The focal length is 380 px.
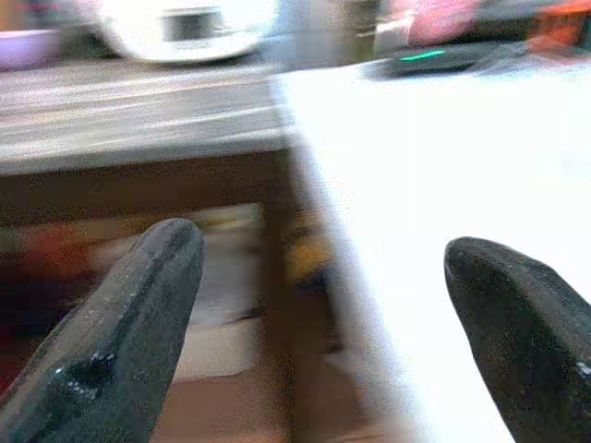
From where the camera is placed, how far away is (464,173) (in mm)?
286

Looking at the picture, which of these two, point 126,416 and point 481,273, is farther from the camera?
point 481,273

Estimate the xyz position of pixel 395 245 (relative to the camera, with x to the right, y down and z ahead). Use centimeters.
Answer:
(5.6, 1.4, 21.7)

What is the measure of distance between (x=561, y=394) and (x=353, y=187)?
0.227m

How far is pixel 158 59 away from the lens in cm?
69.2

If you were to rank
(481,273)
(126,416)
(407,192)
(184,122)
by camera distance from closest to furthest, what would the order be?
1. (126,416)
2. (481,273)
3. (407,192)
4. (184,122)

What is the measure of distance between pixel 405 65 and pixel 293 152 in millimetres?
292

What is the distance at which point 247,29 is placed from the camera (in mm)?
692

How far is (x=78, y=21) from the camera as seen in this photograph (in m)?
0.885

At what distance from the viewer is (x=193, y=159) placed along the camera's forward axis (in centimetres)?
39.0

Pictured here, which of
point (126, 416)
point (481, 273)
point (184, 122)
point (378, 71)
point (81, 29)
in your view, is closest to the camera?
point (126, 416)

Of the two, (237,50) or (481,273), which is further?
(237,50)

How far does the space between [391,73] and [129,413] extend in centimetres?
61.1

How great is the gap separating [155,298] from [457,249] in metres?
0.072

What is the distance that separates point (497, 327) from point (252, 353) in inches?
36.42

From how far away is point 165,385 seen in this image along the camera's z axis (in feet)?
0.257

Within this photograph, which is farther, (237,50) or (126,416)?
(237,50)

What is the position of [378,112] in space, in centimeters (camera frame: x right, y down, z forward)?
(9.2, -12.7, 43.6)

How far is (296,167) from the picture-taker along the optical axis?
410mm

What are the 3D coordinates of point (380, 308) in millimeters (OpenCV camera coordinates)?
(41, 43, 185)

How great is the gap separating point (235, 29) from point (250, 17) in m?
0.037

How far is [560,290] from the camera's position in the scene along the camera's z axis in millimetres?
70

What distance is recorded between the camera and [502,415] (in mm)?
76
